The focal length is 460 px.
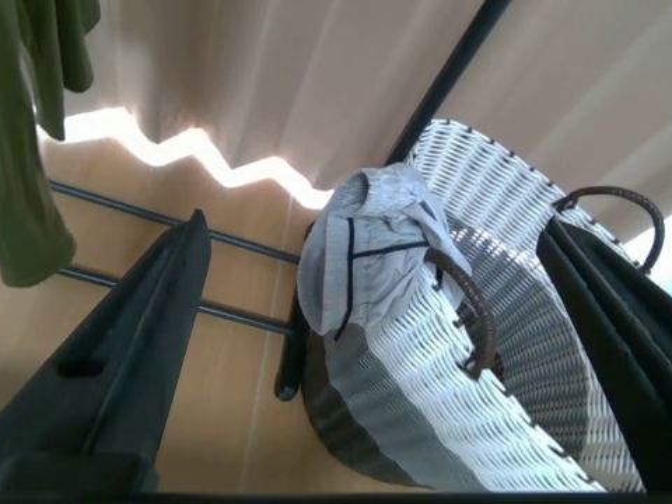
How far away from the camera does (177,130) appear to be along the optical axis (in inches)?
37.60

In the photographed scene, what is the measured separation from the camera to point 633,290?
0.14 meters

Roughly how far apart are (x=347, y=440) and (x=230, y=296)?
12.91 inches

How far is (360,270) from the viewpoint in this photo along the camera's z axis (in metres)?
0.46

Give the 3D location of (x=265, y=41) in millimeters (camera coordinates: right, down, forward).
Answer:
(-124, -373, 803)

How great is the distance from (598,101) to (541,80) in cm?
12.5

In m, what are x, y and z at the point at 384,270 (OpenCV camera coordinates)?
(0.050, 0.019, 0.460)

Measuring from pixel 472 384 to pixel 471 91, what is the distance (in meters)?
0.64

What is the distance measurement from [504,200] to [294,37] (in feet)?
1.50

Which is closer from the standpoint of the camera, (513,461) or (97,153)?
(513,461)

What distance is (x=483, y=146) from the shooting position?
67.3 cm

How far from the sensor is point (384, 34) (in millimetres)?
781

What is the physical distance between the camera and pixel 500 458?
47.6cm

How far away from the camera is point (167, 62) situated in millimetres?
840

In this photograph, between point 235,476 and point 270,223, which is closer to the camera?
point 235,476

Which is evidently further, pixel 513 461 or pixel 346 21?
pixel 346 21

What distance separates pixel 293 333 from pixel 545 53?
69.5 centimetres

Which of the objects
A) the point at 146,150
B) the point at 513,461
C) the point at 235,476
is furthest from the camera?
the point at 146,150

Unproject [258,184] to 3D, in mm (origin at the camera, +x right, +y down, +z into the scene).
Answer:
(-166, -147, 988)

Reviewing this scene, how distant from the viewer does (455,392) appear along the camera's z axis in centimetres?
47.8

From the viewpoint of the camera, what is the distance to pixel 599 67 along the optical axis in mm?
835

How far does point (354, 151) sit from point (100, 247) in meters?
0.55

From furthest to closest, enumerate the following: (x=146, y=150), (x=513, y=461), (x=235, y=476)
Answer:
(x=146, y=150) > (x=235, y=476) > (x=513, y=461)
